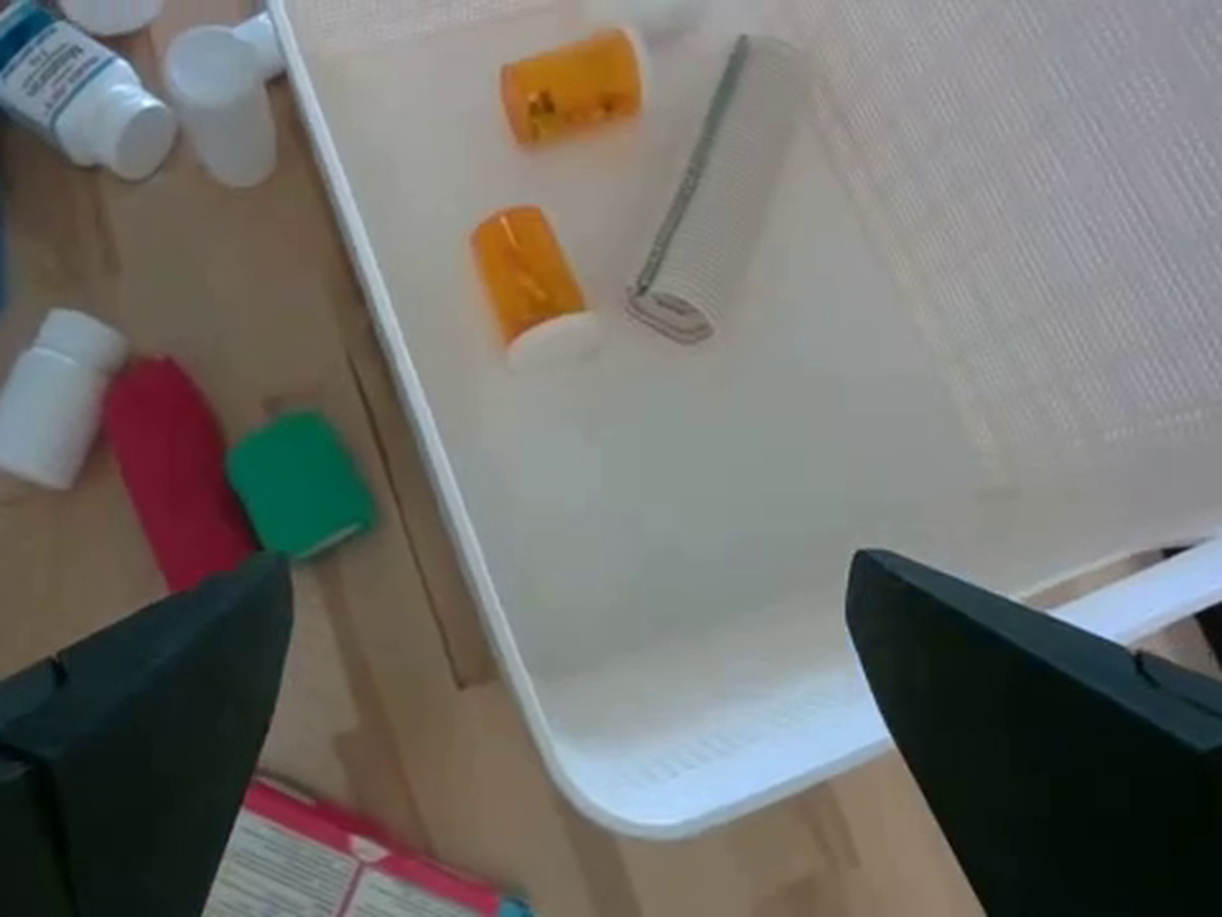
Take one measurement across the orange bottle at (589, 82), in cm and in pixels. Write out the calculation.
Physical span ≈ 7.2 cm
Edges: (504, 108), (642, 66)
Span in pixels = √((642 − 504)² + (108 − 66)²) = 144 px
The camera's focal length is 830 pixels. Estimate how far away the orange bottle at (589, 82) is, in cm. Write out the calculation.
Distance from the camera = focal length × physical span / span in pixels = 830 × 7.2 / 144 = 41.5 cm
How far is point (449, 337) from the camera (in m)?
0.398
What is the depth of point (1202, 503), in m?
0.318
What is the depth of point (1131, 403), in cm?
34.1
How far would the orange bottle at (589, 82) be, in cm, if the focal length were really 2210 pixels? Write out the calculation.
Distance from the camera = focal length × physical span / span in pixels = 2210 × 7.2 / 144 = 110.5 cm
